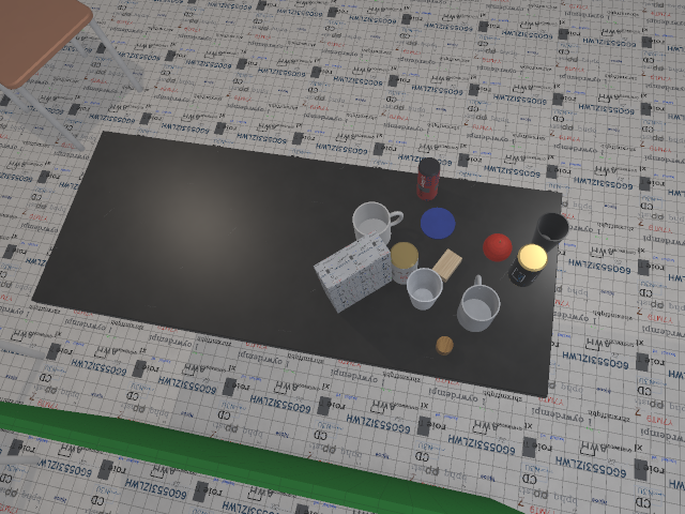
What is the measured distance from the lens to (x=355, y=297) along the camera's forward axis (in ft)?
4.111

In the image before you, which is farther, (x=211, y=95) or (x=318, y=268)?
(x=211, y=95)

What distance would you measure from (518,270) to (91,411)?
1.636 metres

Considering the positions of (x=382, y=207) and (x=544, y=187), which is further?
(x=544, y=187)

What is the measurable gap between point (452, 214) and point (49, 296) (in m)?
1.054

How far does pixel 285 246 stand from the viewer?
1363mm

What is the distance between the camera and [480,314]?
4.082 ft

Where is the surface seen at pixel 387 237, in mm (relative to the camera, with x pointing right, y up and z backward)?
(113, 49, -1304)

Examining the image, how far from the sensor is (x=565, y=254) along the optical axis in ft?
6.576

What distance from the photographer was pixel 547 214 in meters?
1.214

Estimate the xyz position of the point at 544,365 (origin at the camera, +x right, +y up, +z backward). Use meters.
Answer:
(0.460, -0.248, -1.191)

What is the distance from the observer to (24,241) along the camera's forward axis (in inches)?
89.29

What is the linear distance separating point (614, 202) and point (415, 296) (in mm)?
1231

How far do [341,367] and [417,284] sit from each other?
0.787 meters

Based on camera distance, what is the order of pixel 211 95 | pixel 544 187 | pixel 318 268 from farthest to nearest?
pixel 211 95
pixel 544 187
pixel 318 268

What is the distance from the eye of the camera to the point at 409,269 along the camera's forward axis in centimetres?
119.2

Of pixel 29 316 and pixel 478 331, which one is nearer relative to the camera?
pixel 478 331

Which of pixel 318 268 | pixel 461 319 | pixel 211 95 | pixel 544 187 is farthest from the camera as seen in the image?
pixel 211 95

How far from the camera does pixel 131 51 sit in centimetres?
258.6

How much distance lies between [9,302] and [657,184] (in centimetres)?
264.4

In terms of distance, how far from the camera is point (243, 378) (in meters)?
1.964

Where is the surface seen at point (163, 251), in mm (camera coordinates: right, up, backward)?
(-468, 15, -1394)

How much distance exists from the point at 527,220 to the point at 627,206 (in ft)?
3.235
